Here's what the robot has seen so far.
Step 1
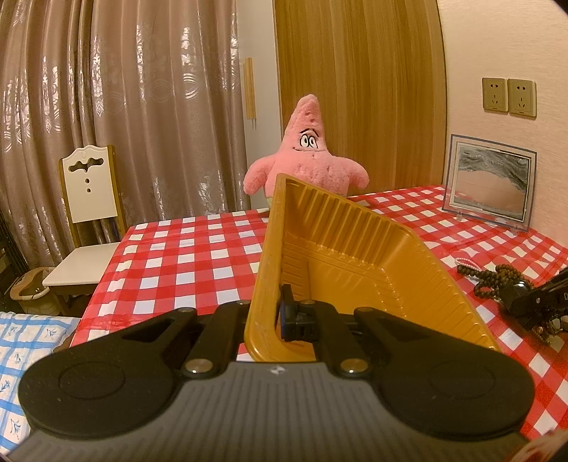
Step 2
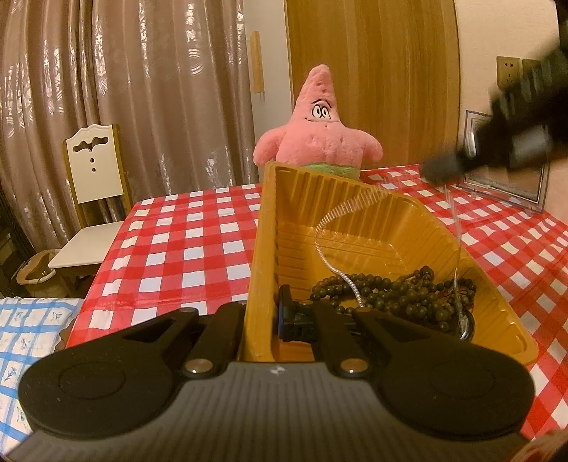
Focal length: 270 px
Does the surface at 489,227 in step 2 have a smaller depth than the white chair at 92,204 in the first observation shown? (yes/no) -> Yes
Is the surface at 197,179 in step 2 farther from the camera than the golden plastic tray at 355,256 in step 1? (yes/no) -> Yes
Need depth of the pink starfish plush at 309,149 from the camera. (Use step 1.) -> 47.7 centimeters
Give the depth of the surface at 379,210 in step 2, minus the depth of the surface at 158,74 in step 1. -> -77.5 centimeters
